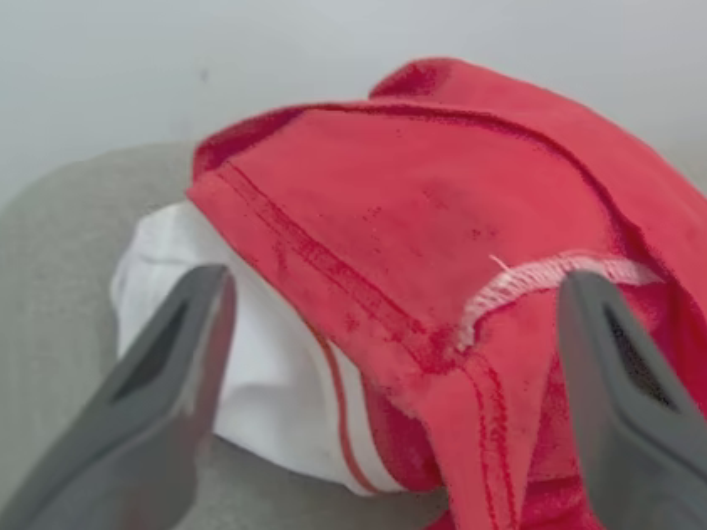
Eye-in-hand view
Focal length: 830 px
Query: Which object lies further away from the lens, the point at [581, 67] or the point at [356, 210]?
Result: The point at [581, 67] is more distant.
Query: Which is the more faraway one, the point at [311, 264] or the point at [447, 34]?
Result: The point at [447, 34] is deeper.
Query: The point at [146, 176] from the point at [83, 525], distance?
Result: About 0.295 m.
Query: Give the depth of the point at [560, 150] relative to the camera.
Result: 0.180 m from the camera.
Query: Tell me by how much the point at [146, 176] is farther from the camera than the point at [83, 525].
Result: Roughly 0.281 m.
